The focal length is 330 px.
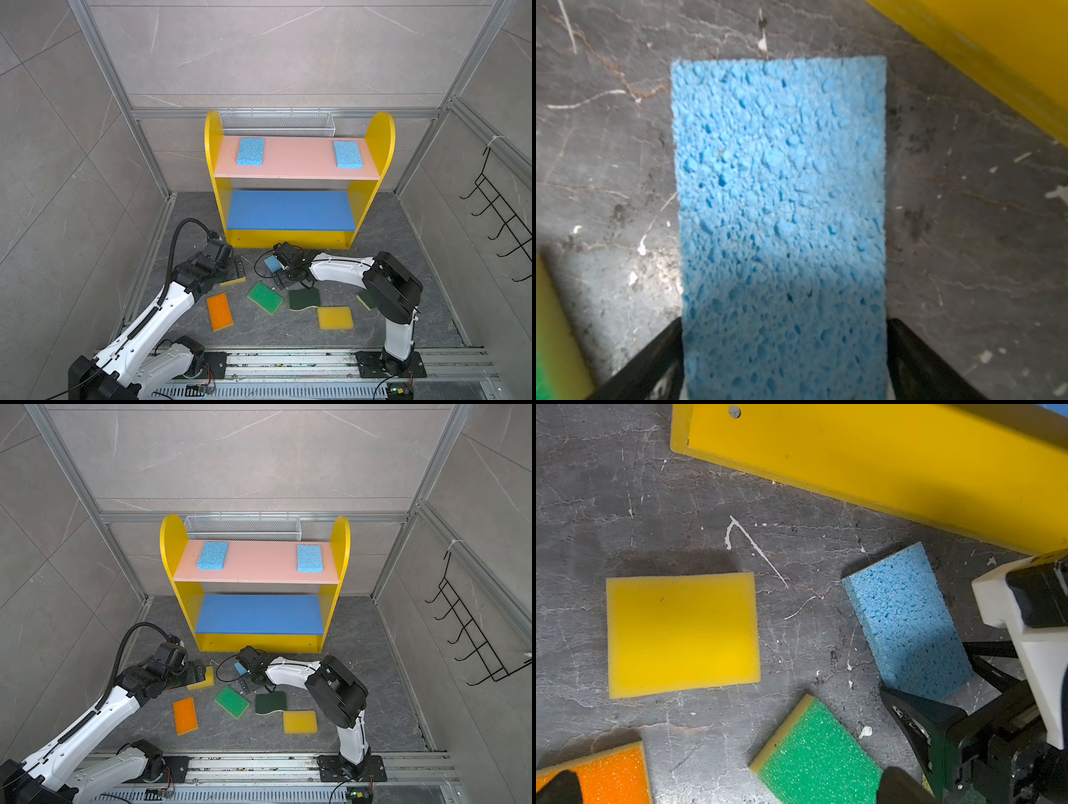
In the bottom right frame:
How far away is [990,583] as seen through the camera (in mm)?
212

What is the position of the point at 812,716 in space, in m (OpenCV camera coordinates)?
(0.005, 0.076, 0.245)

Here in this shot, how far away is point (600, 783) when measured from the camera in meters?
0.180

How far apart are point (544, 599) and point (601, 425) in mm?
126

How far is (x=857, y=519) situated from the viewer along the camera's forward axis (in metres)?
0.301

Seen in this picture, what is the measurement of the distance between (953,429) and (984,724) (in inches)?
9.76

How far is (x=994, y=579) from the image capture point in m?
0.210

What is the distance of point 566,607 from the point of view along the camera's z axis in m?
0.196

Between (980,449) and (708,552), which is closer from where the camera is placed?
(708,552)

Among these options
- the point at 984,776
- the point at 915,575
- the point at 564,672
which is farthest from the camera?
the point at 915,575

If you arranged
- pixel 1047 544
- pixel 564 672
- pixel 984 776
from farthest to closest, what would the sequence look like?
pixel 1047 544 → pixel 984 776 → pixel 564 672

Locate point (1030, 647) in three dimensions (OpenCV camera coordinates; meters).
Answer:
(0.115, 0.021, 0.202)

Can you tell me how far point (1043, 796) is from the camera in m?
0.225

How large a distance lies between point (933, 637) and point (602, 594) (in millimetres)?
262

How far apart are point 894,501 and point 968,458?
9.2cm

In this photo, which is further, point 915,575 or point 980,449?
point 980,449

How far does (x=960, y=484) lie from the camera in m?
0.335

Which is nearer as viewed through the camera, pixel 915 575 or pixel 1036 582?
pixel 1036 582

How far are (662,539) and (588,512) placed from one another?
0.180 feet

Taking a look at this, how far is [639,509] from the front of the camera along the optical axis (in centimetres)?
22.3

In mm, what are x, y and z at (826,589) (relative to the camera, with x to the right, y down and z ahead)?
(16, -11, 282)

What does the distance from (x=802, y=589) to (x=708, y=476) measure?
0.368ft

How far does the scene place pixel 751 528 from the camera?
25.9 cm
